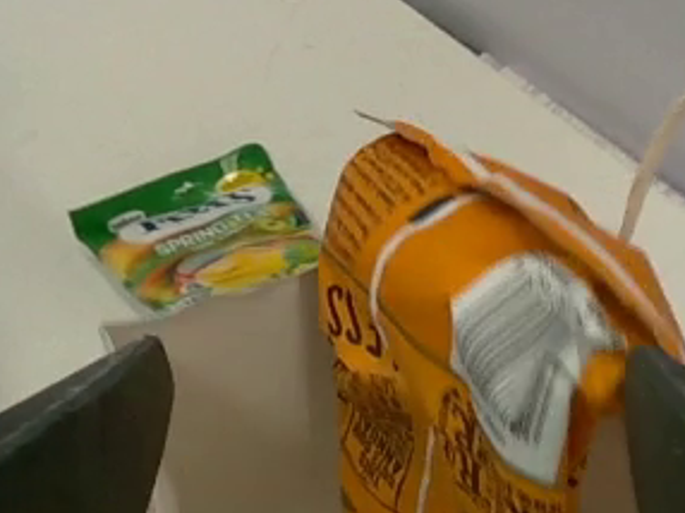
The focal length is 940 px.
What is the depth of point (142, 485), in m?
0.136
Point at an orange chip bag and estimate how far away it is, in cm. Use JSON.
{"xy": [485, 310], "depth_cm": 16.8}
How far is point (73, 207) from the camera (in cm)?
63.2
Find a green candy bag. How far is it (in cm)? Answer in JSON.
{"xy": [219, 226], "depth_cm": 57.7}
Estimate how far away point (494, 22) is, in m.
0.667
